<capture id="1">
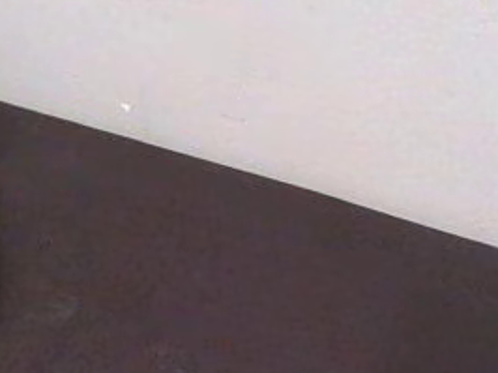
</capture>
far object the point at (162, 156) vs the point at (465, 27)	The point at (162, 156).
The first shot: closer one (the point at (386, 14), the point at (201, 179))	The point at (386, 14).
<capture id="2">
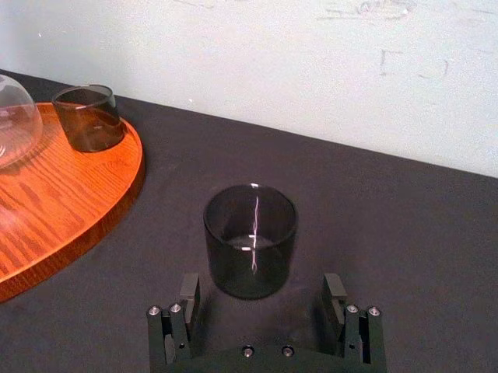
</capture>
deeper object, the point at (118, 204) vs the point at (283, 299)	The point at (118, 204).
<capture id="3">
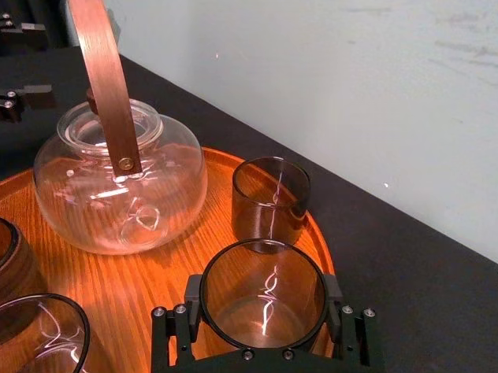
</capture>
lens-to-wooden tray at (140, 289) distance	24cm.
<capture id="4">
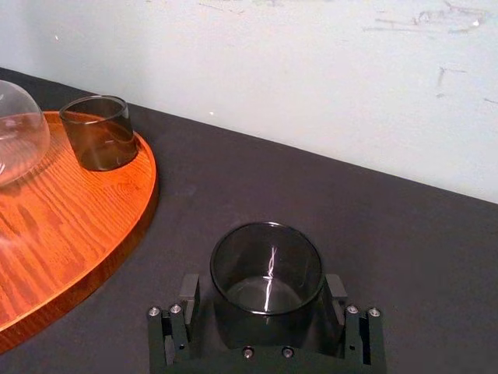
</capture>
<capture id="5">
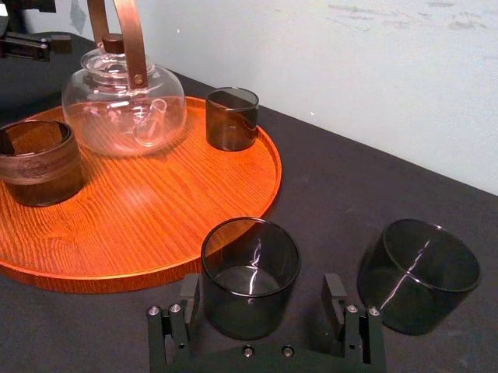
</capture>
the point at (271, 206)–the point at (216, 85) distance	35cm.
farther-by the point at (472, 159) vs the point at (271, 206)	7cm.
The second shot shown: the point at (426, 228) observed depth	28cm.
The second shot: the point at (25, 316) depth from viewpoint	21cm.
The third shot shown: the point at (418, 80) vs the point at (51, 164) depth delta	5cm.
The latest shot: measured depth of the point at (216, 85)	57cm.
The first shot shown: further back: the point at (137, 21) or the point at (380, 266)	The point at (137, 21).
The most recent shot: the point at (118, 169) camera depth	35cm.
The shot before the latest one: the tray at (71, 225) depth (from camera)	27cm.
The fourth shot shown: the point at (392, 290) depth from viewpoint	23cm.
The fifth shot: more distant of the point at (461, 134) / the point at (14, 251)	The point at (461, 134).
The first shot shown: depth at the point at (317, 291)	31cm.
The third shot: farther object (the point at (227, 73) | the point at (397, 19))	The point at (227, 73).
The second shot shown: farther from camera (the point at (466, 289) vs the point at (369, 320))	The point at (466, 289).
